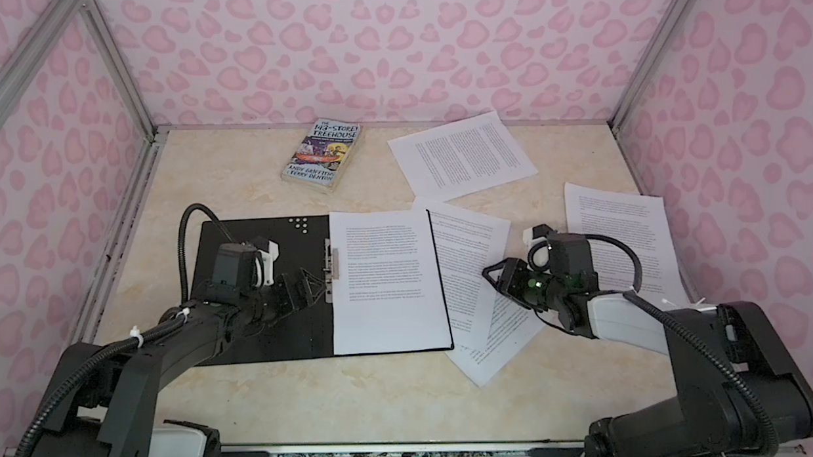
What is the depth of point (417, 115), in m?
1.256
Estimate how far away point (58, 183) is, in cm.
93.3
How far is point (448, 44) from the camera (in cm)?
109.9
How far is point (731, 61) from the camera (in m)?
0.908
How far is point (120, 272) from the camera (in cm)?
99.8
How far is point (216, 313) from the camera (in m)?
0.651
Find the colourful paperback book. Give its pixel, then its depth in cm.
(319, 158), 113.3 cm
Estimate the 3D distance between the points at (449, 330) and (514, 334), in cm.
12.0
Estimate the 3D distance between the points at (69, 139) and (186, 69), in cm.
30.0
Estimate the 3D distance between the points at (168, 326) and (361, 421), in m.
0.397
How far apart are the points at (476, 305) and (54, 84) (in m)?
0.897
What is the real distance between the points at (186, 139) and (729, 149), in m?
1.159
